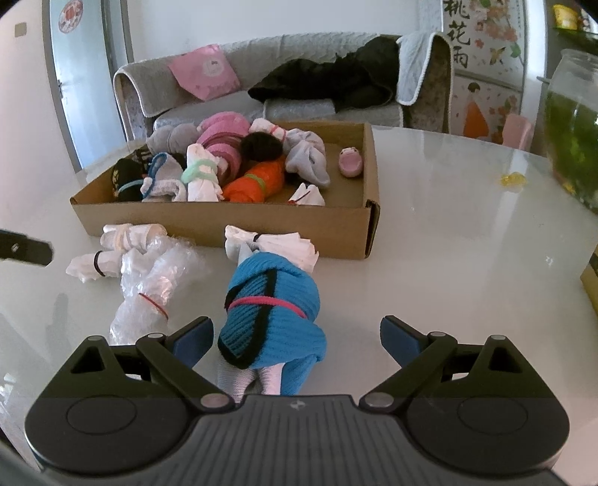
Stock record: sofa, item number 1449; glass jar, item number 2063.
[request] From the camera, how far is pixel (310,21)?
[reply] about 1242mm
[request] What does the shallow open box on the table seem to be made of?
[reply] Cardboard
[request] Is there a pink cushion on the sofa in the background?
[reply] Yes, there is.
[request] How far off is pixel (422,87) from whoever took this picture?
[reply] about 873mm
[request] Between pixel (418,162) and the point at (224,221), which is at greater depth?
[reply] pixel (418,162)
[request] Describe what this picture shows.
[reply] A robot gripper is open around a bundle of blue knitted fabric on a shiny white table, with more tied bundles nearby and in a shallow open box, and a sofa in the background.
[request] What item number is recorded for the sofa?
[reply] 1449
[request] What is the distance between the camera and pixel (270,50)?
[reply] about 1305mm
